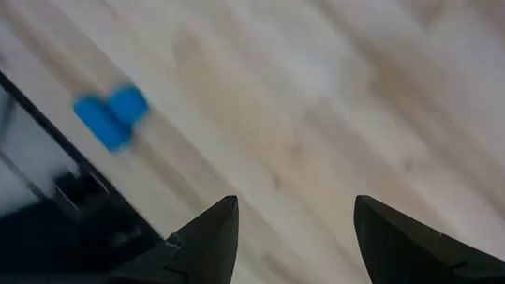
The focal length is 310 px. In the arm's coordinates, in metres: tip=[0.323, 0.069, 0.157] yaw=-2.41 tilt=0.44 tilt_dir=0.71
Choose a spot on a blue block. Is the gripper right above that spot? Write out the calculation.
Blue block: pixel (111, 129)
Where the gripper would land: (374, 120)
Error right in the image ~ -0.266 m
Error up in the image ~ -0.028 m
Image right, in the arm's axes = (cos(yaw), sin(yaw)) = (cos(-2.41), sin(-2.41)) = (-0.744, -0.668)
Image up, in the arm's axes = (-sin(yaw), cos(yaw)) = (0.668, -0.744)
Move = error right * image right + error up * image up = -0.266 * (-0.744, -0.668) + (-0.028) * (0.668, -0.744) = (0.179, 0.199) m
New position = tip + move = (0.323, 0.069) + (0.179, 0.199) = (0.502, 0.268) m
Distance to move = sqrt(0.179**2 + 0.199**2) = 0.268 m
Lined up (within 0.02 m)? 0.268 >= 0.02, so no
